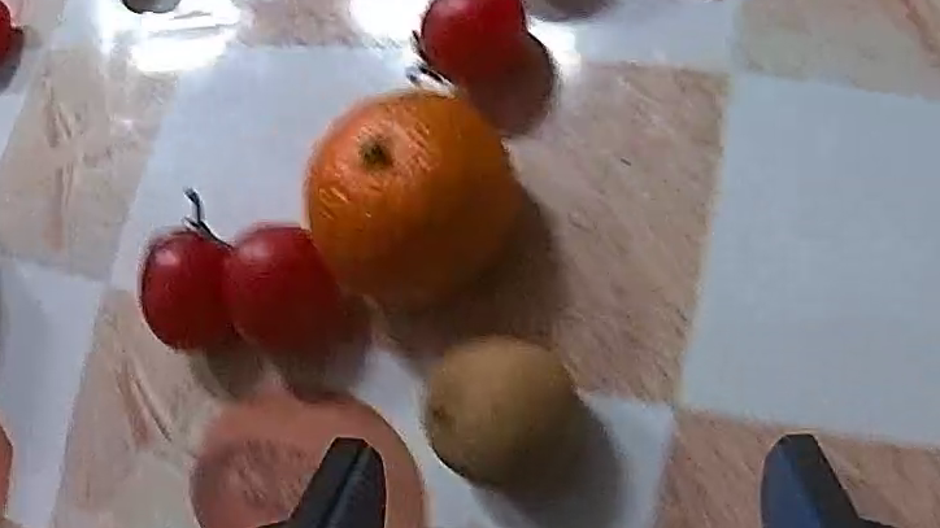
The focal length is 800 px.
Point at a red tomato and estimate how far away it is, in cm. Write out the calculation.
Pixel: (470, 38)
Opposite edges: (418, 40), (526, 23)
Size in the image = sqrt((526 - 418)^2 + (40 - 23)^2) = 109 px
True size: about 2.1 cm
Distance from the camera = focal length * true size / size in the image = 800 * 2.1 / 109 = 15.4 cm
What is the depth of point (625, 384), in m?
0.135
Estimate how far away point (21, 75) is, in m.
0.199
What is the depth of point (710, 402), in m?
0.131
